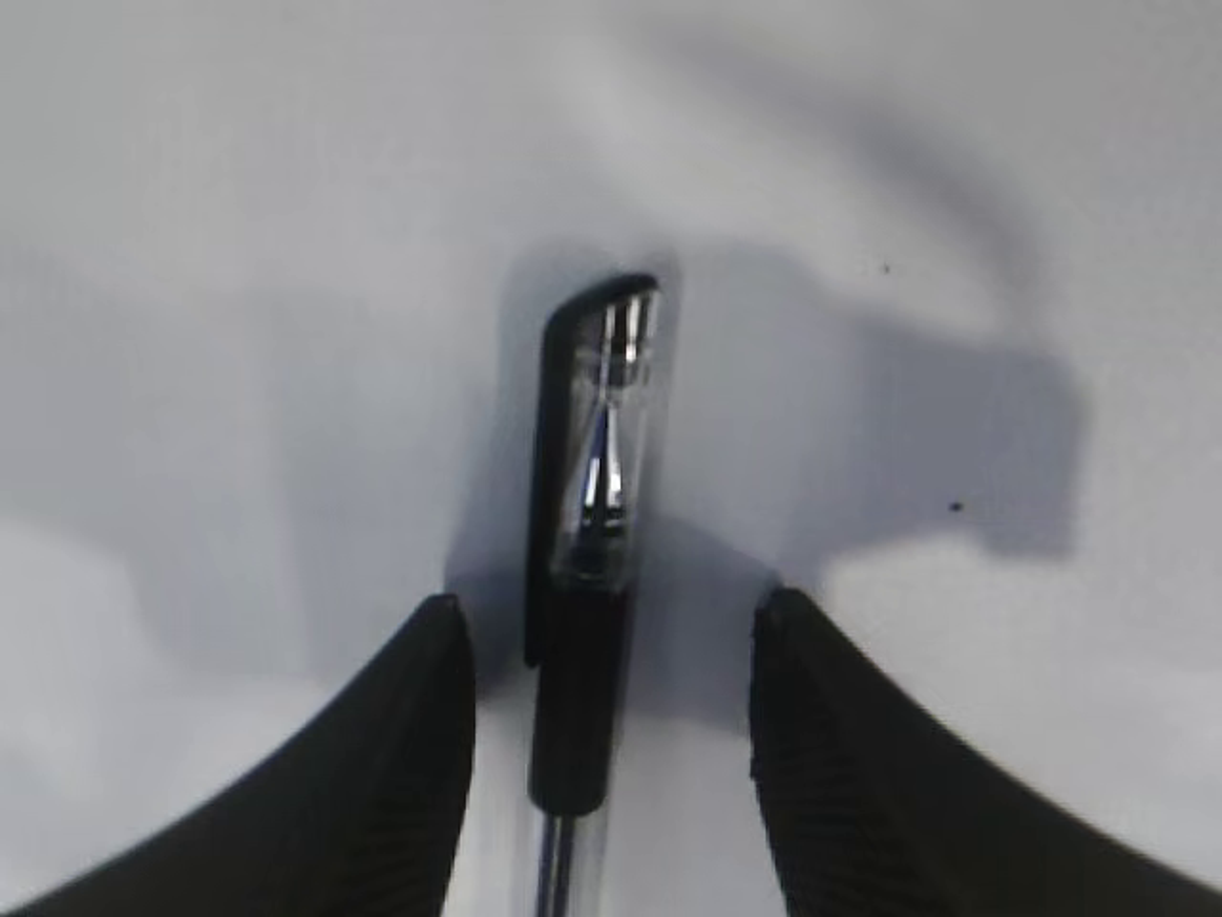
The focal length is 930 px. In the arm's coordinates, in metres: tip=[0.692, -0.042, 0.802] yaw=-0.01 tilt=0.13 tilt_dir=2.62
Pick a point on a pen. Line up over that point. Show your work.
Pen: at (596, 497)
Where the gripper would land: (604, 618)
Offset right in the picture ≈ 0.000 m
Offset up in the picture ≈ 0.019 m
Picture right, in the arm's axes = (cos(yaw), sin(yaw)) = (cos(-0.01), sin(-0.01)) = (1.000, -0.010)
Picture up, in the arm's axes = (-sin(yaw), cos(yaw)) = (0.010, 1.000)
Move = offset right × picture right + offset up × picture up = 0.000 × (1.000, -0.010) + 0.019 × (0.010, 1.000) = (0.000, 0.019) m
Target = tip + move = (0.692, -0.042) + (0.000, 0.019) = (0.692, -0.023) m
Length of the move = √(0.000² + 0.019²) = 0.019 m
Already lined up (within 0.02 m)? 0.019 < 0.02, so yes
